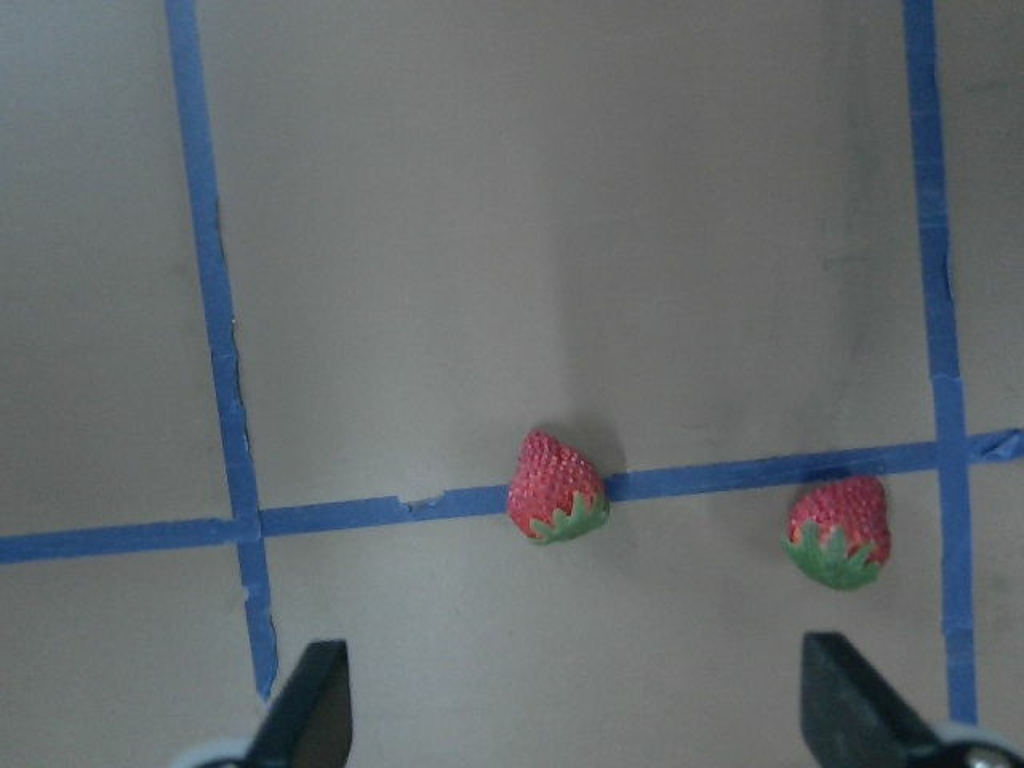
### Give your best guess for how wide the strawberry at [556, 488] is.
About 3.1 cm, judging by the image.

### Give me the depth of the strawberry at [556, 488].
I'd say 22.9 cm.

